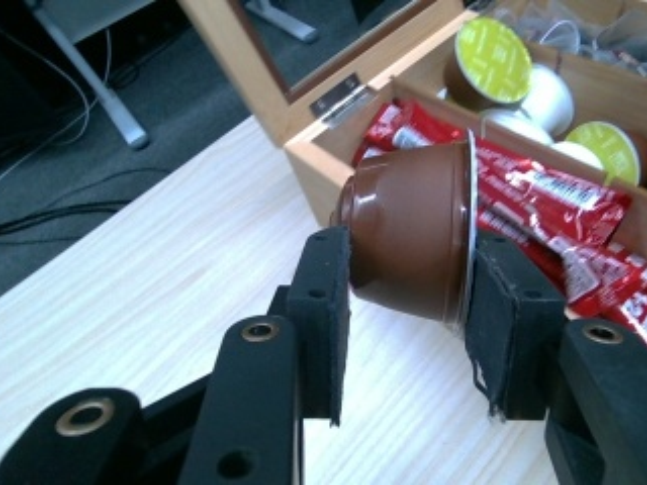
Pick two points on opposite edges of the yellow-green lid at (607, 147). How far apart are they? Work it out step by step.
True size ≈ 4.1 cm
Edge pixels: (584, 124), (639, 177)
Size in pixels = √((639 - 584)² + (177 - 124)²) = 76 px
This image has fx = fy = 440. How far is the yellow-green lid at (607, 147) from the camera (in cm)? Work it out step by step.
Depth = focal length · true size / size in pixels = 440 · 4.1 / 76 = 23.7 cm
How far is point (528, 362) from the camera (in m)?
0.078
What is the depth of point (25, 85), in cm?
134.3
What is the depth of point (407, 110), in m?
0.243
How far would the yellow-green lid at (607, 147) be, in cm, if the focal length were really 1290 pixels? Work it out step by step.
Depth = focal length · true size / size in pixels = 1290 · 4.1 / 76 = 69.6 cm
